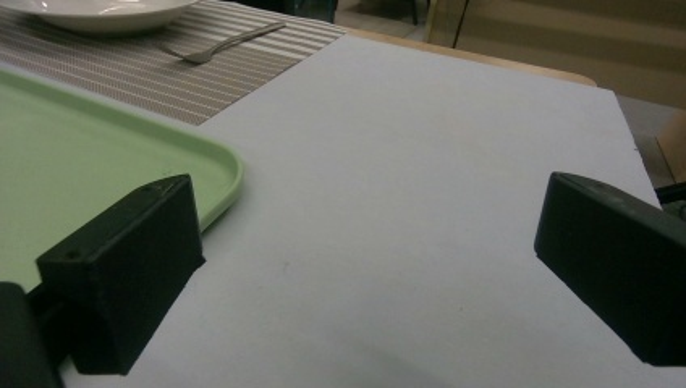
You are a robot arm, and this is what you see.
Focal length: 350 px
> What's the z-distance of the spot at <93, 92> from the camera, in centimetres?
27.2 centimetres
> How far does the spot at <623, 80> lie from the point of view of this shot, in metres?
1.279 metres
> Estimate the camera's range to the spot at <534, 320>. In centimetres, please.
14.6 centimetres
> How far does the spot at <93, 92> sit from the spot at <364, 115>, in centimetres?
21.3 centimetres
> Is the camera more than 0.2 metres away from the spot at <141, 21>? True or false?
true
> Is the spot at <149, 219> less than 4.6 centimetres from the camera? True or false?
false
